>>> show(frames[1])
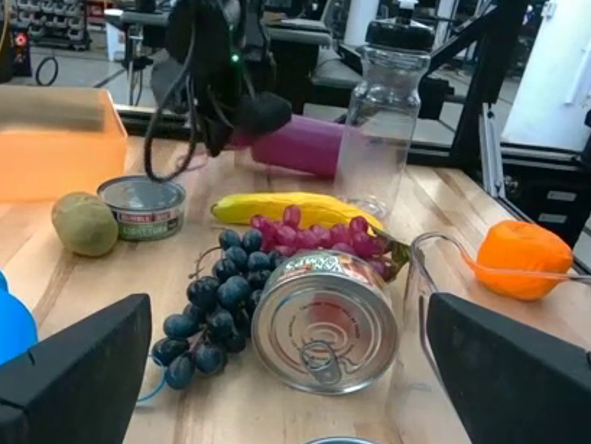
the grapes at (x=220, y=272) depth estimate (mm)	341
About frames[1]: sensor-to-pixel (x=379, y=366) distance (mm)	282
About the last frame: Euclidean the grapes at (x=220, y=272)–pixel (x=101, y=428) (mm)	265
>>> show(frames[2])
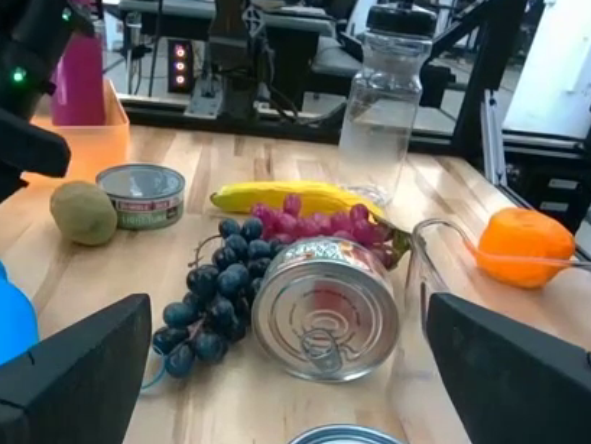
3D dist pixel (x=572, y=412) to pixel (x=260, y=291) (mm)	211
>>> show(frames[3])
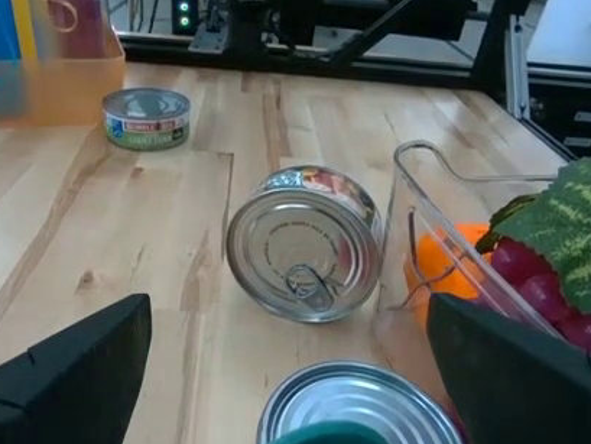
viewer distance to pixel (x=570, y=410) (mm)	71
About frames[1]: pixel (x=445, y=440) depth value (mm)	277
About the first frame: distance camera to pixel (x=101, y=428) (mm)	76
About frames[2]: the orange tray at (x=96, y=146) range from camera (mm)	472
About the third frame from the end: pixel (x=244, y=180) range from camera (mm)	599
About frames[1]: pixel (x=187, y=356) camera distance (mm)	273
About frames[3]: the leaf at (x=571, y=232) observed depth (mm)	166
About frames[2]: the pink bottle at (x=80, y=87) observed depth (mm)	468
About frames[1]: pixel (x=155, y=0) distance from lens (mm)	1020
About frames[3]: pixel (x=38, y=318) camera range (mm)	250
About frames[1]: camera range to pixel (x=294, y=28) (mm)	1050
